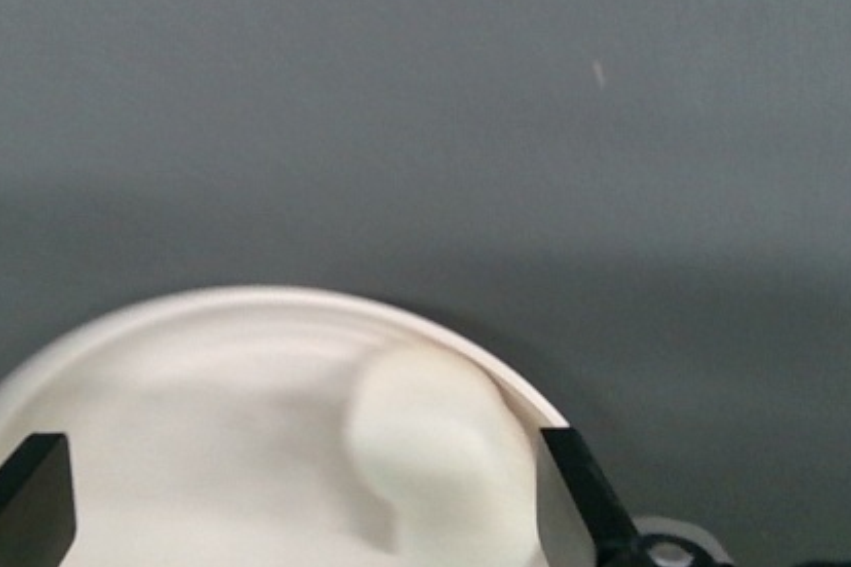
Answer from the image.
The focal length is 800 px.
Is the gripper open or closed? The gripper is open.
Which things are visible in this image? A round white dish holding a pale, rounded object is visible on a grey surface, along with parts of a dark gripper.
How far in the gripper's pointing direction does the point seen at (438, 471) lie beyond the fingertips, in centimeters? 3.9
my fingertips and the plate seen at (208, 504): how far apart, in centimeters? 9.1
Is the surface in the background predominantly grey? Yes, the background surface is predominantly grey.
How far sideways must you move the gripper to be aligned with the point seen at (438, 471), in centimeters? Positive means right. 3.1
